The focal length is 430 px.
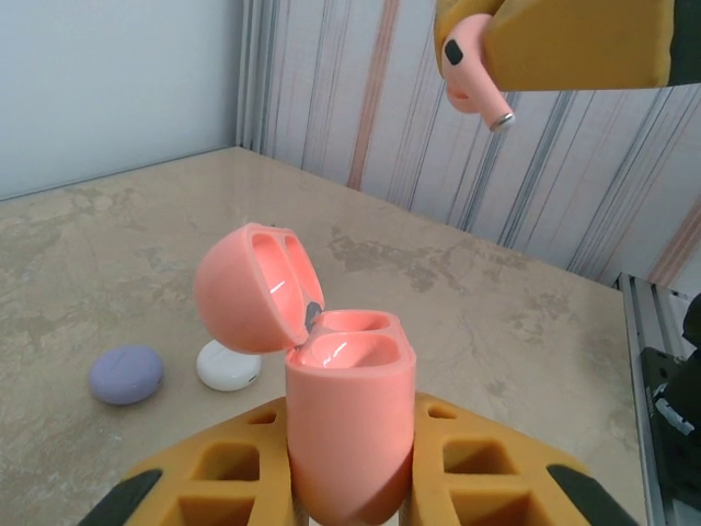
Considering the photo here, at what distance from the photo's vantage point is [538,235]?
27.50 inches

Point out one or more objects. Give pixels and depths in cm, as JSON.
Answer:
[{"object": "purple case", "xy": [127, 374], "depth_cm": 30.4}, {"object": "coral-red charging case", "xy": [351, 427], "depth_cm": 6.0}, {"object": "white case", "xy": [228, 365], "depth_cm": 32.9}, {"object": "lid", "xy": [254, 287], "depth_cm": 6.0}]

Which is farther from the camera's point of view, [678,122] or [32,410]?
[678,122]

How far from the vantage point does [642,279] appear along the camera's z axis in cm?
65.0

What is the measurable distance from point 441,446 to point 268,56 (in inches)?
34.12

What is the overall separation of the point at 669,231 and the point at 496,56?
2.214 ft

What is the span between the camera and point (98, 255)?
1.477ft

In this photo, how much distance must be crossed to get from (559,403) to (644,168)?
1.330 feet

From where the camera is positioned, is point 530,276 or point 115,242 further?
point 530,276

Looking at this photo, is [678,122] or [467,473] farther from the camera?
[678,122]

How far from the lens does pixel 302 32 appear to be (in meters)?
0.761

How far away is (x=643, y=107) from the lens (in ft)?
1.884

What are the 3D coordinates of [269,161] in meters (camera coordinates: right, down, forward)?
(-0.141, -0.183, 0.792)

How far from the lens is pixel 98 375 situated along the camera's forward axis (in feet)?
0.986

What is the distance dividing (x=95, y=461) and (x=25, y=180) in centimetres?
52.0

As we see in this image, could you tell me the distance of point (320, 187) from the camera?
0.729 meters

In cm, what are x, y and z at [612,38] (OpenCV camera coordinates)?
(5.7, -4.7, 9.0)

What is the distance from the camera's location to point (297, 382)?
0.063 m
